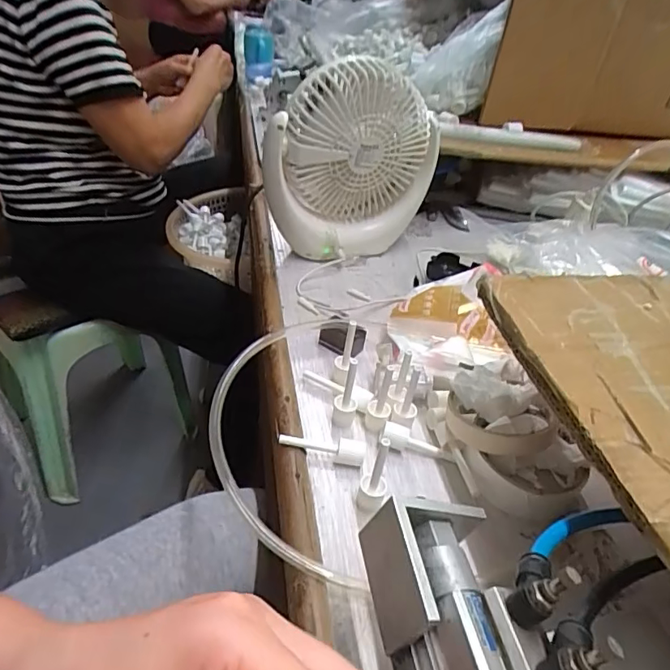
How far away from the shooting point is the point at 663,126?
809mm

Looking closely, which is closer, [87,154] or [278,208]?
[278,208]

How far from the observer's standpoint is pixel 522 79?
69.7cm

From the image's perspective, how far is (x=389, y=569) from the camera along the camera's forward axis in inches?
9.43

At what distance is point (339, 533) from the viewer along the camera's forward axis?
0.34 metres

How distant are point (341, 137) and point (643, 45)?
20.27 inches

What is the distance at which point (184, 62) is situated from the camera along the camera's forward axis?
0.95 metres

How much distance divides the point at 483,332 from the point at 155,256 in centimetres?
62.1

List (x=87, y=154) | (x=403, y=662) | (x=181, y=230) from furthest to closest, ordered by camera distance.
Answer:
1. (x=181, y=230)
2. (x=87, y=154)
3. (x=403, y=662)

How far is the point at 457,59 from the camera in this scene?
68.0 cm

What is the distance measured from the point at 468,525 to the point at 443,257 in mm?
394

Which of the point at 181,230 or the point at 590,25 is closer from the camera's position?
the point at 590,25

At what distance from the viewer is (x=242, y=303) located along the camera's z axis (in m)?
0.93

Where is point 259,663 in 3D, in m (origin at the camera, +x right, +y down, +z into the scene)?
(-0.021, 0.092, 0.142)

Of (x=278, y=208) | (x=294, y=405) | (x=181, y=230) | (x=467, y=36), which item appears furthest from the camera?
(x=181, y=230)

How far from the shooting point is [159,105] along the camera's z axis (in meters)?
1.05

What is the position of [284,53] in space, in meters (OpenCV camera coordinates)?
(-0.137, -0.759, 1.370)

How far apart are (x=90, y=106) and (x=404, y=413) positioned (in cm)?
64.4

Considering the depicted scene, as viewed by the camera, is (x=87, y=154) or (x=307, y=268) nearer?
(x=307, y=268)

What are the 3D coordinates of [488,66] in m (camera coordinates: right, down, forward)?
(0.218, -0.382, 0.722)

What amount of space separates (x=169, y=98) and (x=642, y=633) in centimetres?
110.6

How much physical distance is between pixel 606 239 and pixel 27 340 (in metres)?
0.88

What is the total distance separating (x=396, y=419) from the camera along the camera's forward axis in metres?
0.41
